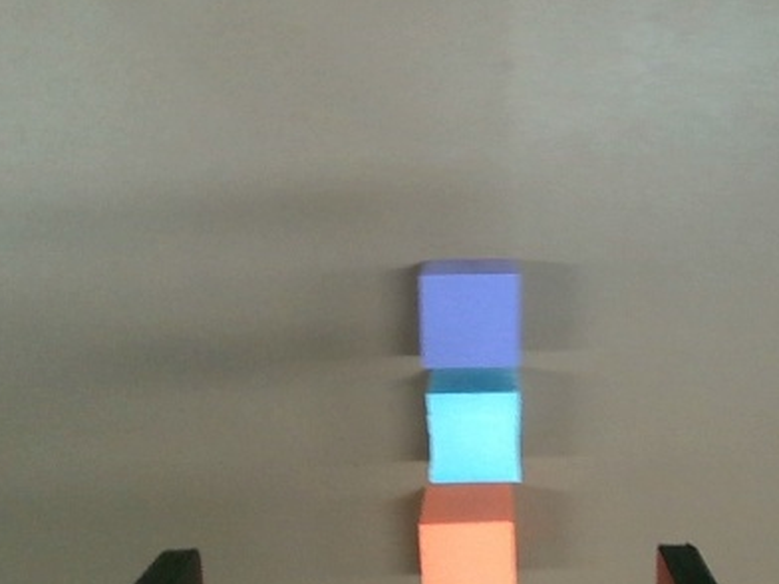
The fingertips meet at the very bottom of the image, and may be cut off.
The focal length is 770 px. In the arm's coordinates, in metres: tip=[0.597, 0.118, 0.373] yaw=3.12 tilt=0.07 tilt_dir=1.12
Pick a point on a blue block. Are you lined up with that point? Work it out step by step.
Blue block: pixel (473, 404)
Going straight down, the gripper lands at: (474, 285)
Gap right in the picture ~ -0.002 m
Gap up in the picture ~ -0.079 m
Picture right, in the arm's axes = (cos(yaw), sin(yaw)) = (cos(3.12), sin(3.12)) = (-1.000, 0.022)
Picture up, in the arm's axes = (-sin(yaw), cos(yaw)) = (-0.022, -1.000)
Move = gap right * picture right + gap up * picture up = -0.002 * (-1.000, 0.022) + (-0.079) * (-0.022, -1.000) = (0.004, 0.079) m
Target = tip + move = (0.597, 0.118) + (0.004, 0.079) = (0.601, 0.197) m
Distance to move = sqrt(0.004**2 + 0.079**2) = 0.079 m
Lined up (within 0.02 m)? 0.079 >= 0.02, so no
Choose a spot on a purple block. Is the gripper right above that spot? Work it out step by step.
Purple block: pixel (469, 296)
Going straight down, the gripper lands at: (474, 285)
Gap right in the picture ~ -0.003 m
Gap up in the picture ~ -0.007 m
Picture right, in the arm's axes = (cos(yaw), sin(yaw)) = (cos(3.12), sin(3.12)) = (-1.000, 0.022)
Picture up, in the arm's axes = (-sin(yaw), cos(yaw)) = (-0.022, -1.000)
Move = gap right * picture right + gap up * picture up = -0.003 * (-1.000, 0.022) + (-0.007) * (-0.022, -1.000) = (0.003, 0.007) m
Target = tip + move = (0.597, 0.118) + (0.003, 0.007) = (0.600, 0.125) m
Distance to move = sqrt(0.003**2 + 0.007**2) = 0.008 m
Lined up (within 0.02 m)? 0.008 < 0.02, so yes
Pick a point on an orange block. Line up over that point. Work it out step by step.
Orange block: pixel (466, 519)
Going straight down, the gripper lands at: (474, 285)
Gap right in the picture ~ -0.009 m
Gap up in the picture ~ -0.160 m
Picture right, in the arm's axes = (cos(yaw), sin(yaw)) = (cos(3.12), sin(3.12)) = (-1.000, 0.022)
Picture up, in the arm's axes = (-sin(yaw), cos(yaw)) = (-0.022, -1.000)
Move = gap right * picture right + gap up * picture up = -0.009 * (-1.000, 0.022) + (-0.160) * (-0.022, -1.000) = (0.013, 0.160) m
Target = tip + move = (0.597, 0.118) + (0.013, 0.160) = (0.610, 0.278) m
Distance to move = sqrt(0.013**2 + 0.160**2) = 0.161 m
Lined up to begin with (within 0.02 m)? 0.161 >= 0.02, so no
